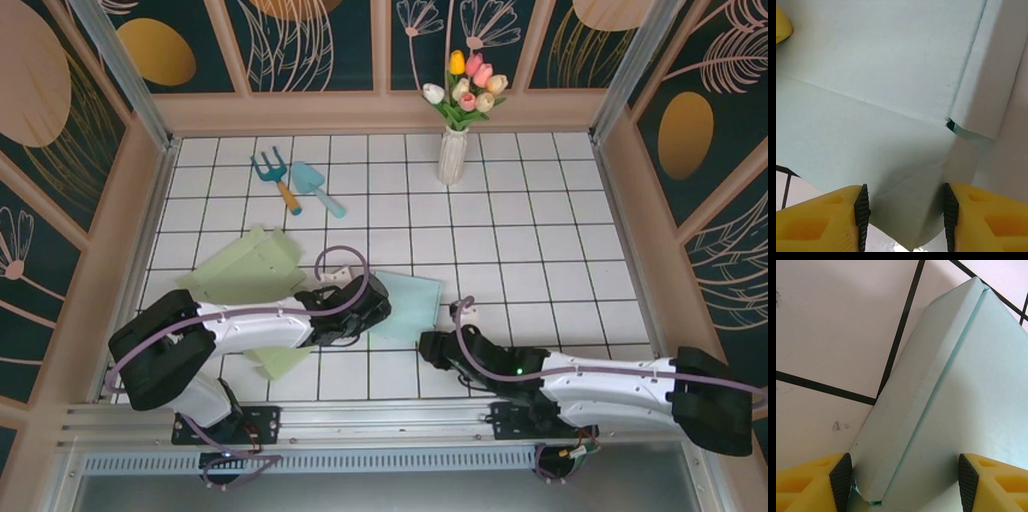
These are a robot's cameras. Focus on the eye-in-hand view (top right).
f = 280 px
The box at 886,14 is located 0.07 metres from the end effector's fingertips.
